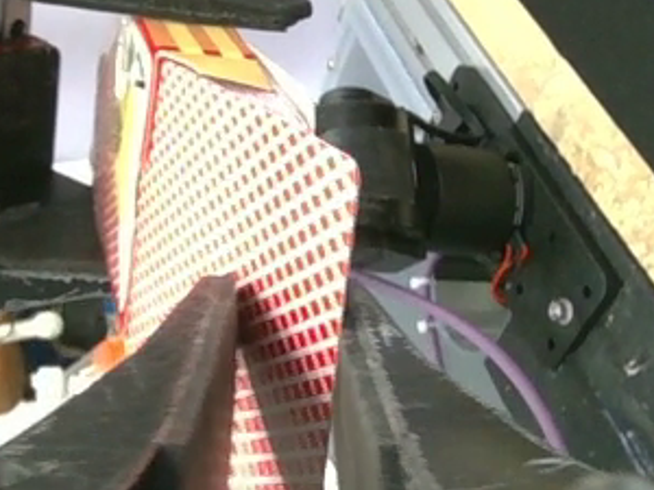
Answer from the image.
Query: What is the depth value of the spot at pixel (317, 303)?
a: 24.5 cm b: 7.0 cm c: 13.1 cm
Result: c
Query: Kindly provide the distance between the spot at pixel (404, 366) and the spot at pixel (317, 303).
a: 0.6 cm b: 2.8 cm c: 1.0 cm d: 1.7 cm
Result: b
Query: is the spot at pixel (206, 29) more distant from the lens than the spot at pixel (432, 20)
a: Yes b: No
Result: b
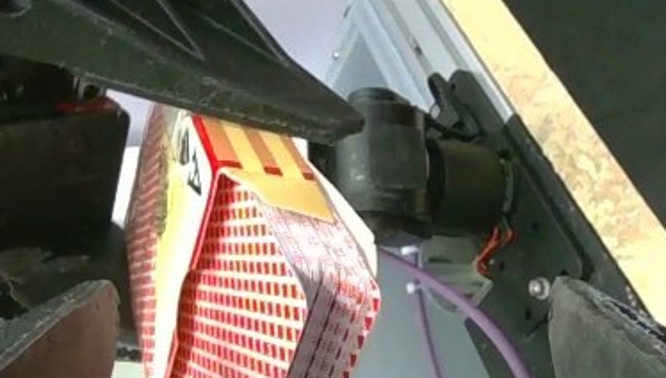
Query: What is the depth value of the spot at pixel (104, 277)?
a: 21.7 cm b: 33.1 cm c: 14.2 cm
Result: a
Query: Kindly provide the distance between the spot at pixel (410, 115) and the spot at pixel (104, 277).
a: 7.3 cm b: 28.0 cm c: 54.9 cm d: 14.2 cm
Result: b
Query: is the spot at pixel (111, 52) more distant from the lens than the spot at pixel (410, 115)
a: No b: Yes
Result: a
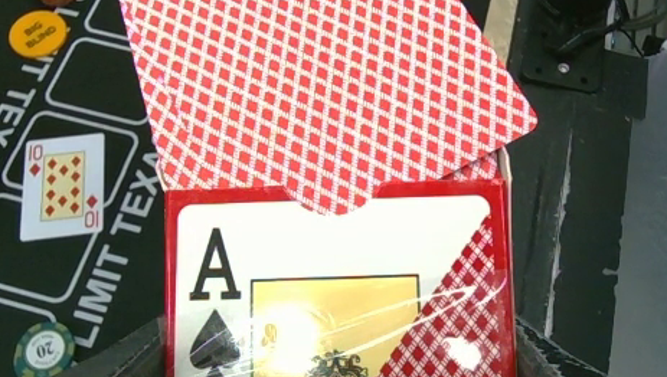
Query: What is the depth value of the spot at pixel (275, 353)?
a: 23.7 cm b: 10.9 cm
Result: b
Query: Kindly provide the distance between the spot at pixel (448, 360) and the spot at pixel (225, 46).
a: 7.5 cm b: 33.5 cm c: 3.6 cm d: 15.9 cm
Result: a
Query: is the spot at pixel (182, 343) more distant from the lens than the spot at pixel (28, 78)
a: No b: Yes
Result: a
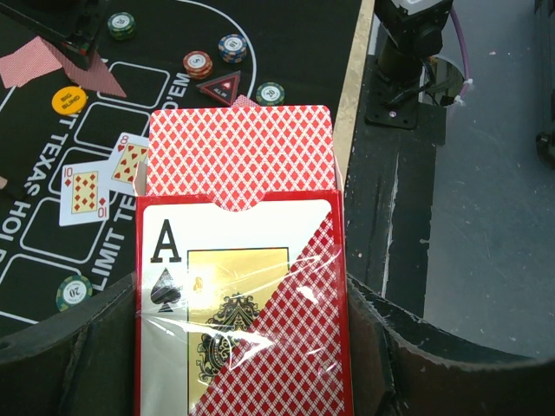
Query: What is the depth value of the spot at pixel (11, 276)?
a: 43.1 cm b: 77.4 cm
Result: a
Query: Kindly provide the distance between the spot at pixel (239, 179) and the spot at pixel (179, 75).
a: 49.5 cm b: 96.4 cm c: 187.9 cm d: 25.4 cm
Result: a
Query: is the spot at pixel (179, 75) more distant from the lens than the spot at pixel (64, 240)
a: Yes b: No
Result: a
